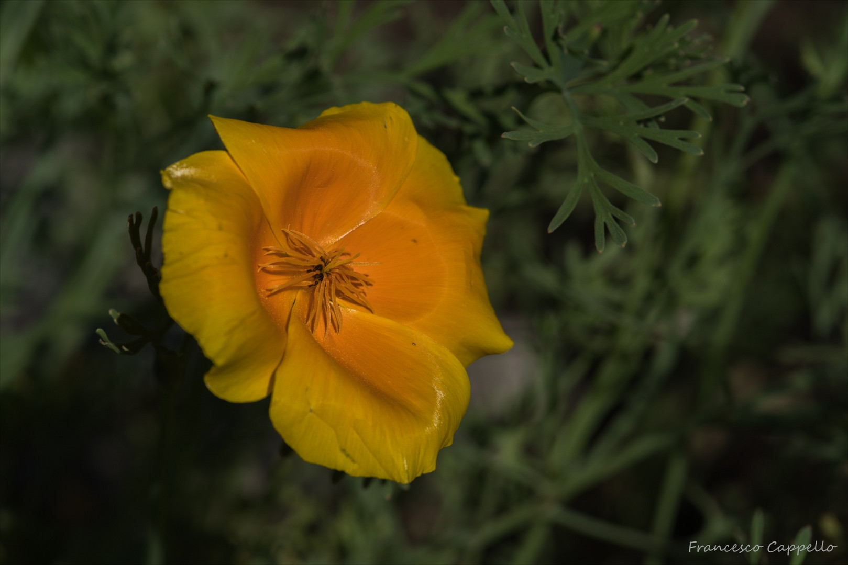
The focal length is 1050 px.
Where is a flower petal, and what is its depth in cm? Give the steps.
Pixel: (220, 273)
Edges: (195, 154), (246, 402)
Span in the image = sqrt((246 - 195)**2 + (402 - 154)**2) = 253 px
True span ~ 3.6 cm
Distance from the camera = focal length * true span / span in the image = 1050 * 3.6 / 253 = 14.9 cm
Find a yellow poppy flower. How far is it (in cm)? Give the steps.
Pixel: (333, 283)
Edges: (237, 120), (435, 466)
Span in the image = sqrt((435 - 237)**2 + (466 - 120)**2) = 399 px
True span ~ 6.4 cm
Distance from the camera = focal length * true span / span in the image = 1050 * 6.4 / 399 = 16.8 cm
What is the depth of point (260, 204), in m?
0.16
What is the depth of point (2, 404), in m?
0.22
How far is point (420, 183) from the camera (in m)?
0.17
